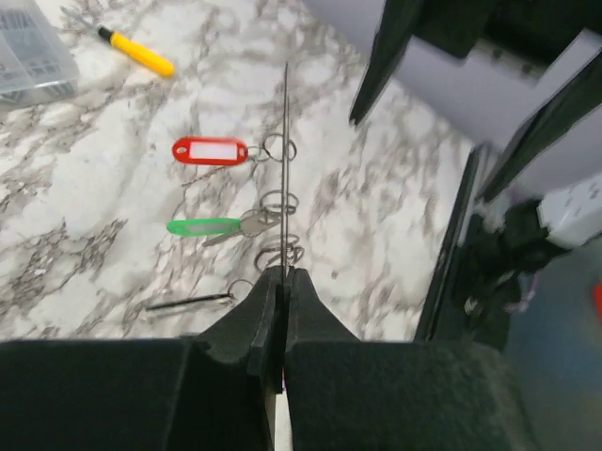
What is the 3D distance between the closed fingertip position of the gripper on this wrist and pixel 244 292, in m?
0.28

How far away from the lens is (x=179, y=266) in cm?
40.1

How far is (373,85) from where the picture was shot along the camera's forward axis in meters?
0.21

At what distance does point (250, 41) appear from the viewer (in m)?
0.60

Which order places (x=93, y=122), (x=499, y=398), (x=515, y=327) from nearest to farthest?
(x=499, y=398), (x=93, y=122), (x=515, y=327)

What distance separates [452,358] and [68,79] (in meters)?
0.48

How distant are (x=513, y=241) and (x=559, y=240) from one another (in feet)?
0.19

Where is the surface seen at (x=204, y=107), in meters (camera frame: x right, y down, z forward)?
(-0.137, -0.168, 0.504)

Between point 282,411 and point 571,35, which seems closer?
point 282,411

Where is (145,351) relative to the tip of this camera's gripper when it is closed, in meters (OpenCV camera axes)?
(-0.008, -0.008, -0.115)

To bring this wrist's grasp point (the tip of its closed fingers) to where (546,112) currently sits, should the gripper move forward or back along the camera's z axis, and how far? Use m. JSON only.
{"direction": "forward", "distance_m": 0.033}

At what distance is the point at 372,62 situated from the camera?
20.3cm

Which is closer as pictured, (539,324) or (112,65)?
(112,65)

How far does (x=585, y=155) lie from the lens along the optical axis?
71.1cm

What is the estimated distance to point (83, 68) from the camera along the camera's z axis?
44.9cm

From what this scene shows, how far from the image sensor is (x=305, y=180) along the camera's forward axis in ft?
1.73

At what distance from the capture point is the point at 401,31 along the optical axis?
7.61 inches

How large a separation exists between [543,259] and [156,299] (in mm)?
495

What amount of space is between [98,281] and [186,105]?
258 millimetres

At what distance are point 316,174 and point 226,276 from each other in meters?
0.21

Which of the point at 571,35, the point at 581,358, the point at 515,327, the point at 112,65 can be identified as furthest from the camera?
the point at 581,358

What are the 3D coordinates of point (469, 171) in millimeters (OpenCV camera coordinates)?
(323, -114, 716)

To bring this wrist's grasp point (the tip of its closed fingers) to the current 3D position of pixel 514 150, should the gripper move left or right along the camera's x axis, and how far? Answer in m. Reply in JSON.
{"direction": "right", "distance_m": 0.118}

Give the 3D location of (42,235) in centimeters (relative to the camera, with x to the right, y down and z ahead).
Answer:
(-25.6, 0.5, 35.7)

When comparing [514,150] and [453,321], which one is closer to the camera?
[514,150]

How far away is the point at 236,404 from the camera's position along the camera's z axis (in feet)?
0.18

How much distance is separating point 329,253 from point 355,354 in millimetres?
462
